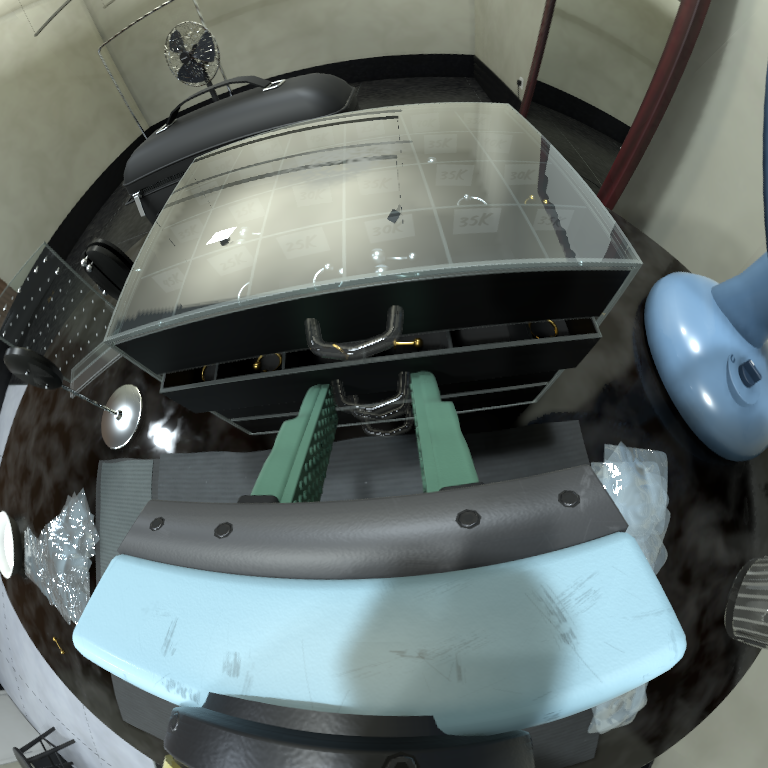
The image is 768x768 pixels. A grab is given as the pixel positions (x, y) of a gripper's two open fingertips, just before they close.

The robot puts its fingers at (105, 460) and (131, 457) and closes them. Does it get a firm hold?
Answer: No

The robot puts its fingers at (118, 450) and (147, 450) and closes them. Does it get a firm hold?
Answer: No

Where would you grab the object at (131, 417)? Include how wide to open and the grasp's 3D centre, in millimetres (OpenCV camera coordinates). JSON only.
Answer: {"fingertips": [[80, 410], [89, 385]], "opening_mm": 26, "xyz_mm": [-286, 13, 222]}

